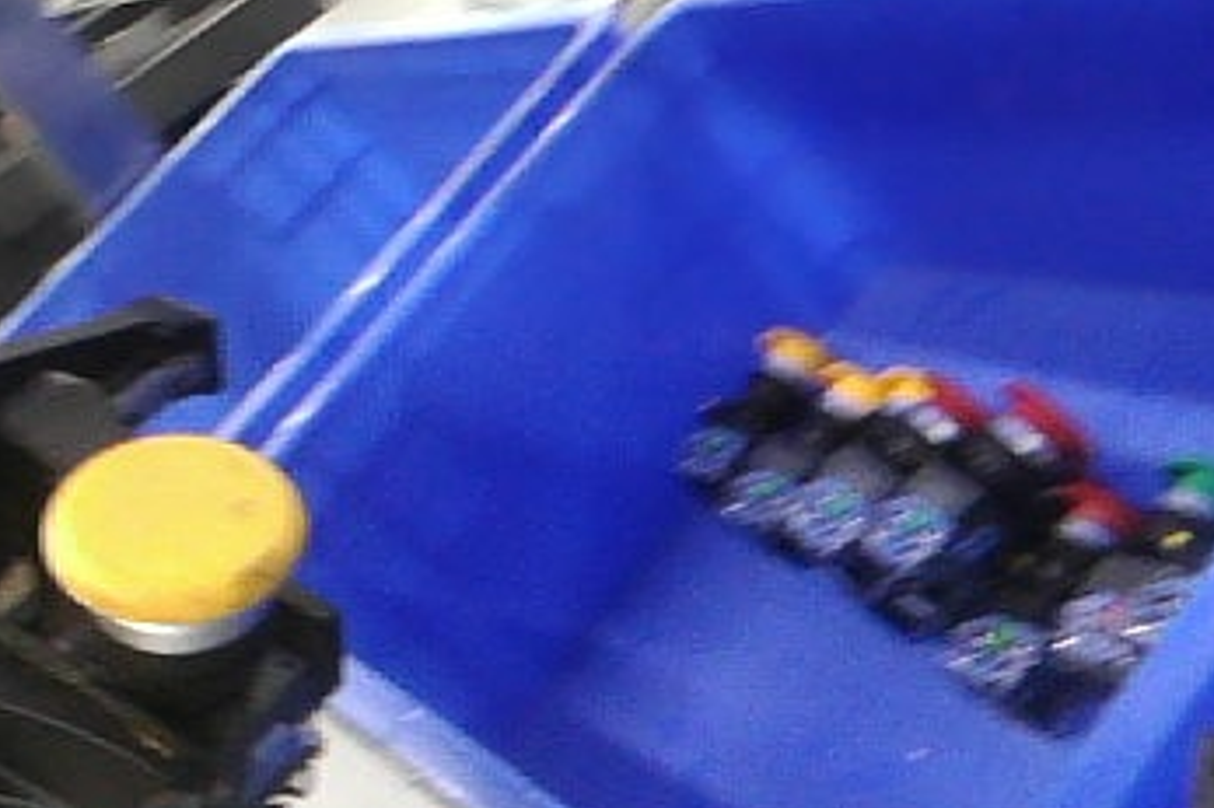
1. In the real world, how wide is the yellow button located at x=176, y=529? Use a full sentence.
The physical width of the yellow button located at x=176, y=529 comes out to 3.9 centimeters.
2. What is the direct line distance between the blue crate located at x=316, y=190 and the yellow button located at x=176, y=529? Use a full sentence.
The blue crate located at x=316, y=190 and the yellow button located at x=176, y=529 sit about 83.9 centimeters from each other.
3. Order the yellow button located at x=176, y=529 and the blue crate located at x=316, y=190 by distance to the camera: which is closest? Use a full sentence.
Between the yellow button located at x=176, y=529 and the blue crate located at x=316, y=190, the one closer to the camera is the yellow button.
